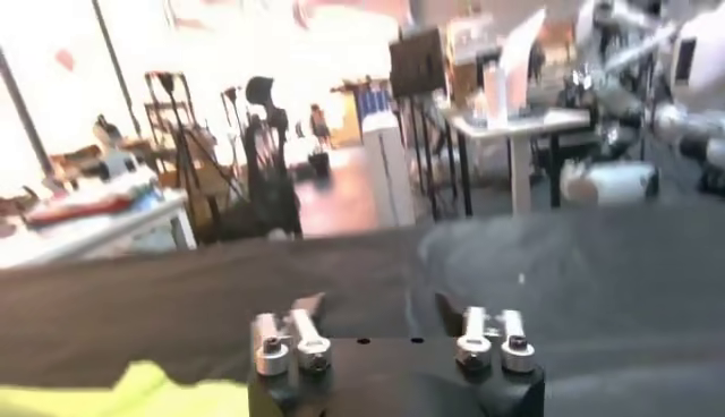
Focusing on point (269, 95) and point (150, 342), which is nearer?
point (150, 342)

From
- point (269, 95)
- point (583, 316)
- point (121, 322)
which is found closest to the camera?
point (583, 316)

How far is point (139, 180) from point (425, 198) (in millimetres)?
2619

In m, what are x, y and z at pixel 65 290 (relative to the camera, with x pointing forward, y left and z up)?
(0.539, 0.436, -0.112)

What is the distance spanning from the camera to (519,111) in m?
1.349

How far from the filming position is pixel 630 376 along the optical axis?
0.750 feet

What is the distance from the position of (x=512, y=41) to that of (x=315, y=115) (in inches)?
169.10

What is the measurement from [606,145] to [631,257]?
172.0 cm

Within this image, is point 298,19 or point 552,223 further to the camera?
point 298,19

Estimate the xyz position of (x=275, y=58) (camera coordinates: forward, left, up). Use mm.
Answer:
(6065, 1443, 2537)

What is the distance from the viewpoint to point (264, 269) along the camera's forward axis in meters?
0.487

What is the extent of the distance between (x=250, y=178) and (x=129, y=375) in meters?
1.663

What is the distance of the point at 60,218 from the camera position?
39.82 inches

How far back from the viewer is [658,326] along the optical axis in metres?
0.265

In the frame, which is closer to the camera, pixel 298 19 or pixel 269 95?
pixel 269 95

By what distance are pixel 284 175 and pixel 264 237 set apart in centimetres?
37.1

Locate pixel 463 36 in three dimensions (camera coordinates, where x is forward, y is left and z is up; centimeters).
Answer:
(652.4, -175.4, 311.2)

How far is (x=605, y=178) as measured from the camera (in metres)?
2.309

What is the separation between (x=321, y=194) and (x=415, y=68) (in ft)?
7.832

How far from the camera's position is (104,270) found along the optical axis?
0.587 m

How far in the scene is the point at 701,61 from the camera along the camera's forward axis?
1334mm

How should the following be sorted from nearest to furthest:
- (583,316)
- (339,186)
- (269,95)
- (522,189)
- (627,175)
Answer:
(583,316), (522,189), (269,95), (627,175), (339,186)

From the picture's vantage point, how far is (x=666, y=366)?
231 mm
